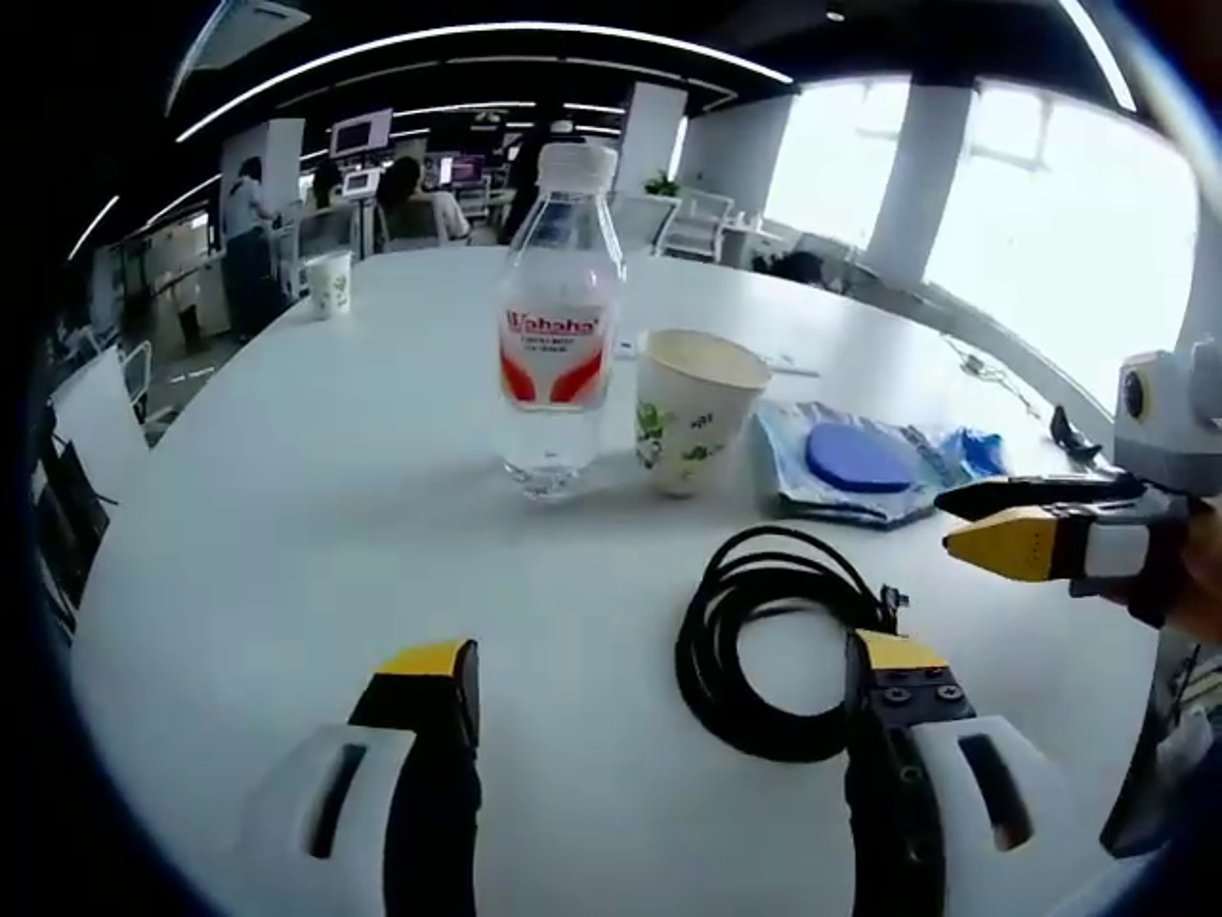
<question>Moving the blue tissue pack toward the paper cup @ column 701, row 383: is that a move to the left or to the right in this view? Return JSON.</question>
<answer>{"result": "left"}</answer>
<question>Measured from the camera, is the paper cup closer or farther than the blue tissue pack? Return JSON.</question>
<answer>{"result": "closer"}</answer>
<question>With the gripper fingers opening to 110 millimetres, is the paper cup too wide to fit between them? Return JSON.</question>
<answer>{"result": false}</answer>
